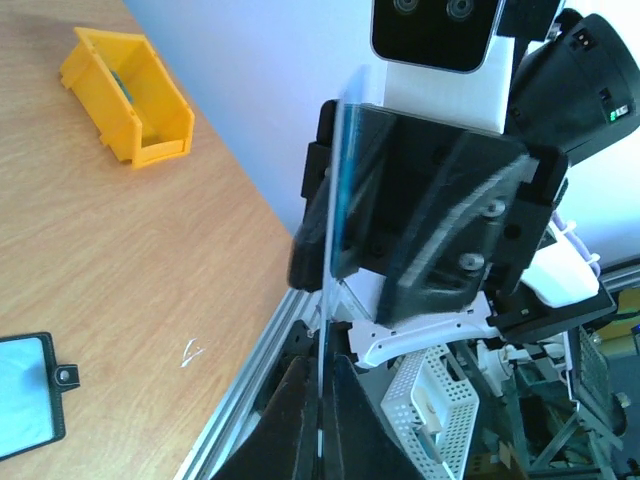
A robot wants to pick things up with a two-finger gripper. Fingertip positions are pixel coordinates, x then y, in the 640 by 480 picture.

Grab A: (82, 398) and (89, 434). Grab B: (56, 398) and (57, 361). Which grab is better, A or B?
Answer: B

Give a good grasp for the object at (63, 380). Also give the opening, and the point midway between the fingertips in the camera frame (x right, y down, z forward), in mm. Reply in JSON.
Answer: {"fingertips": [[57, 358], [60, 403]], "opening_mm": 44, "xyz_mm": [-253, 141, 380]}

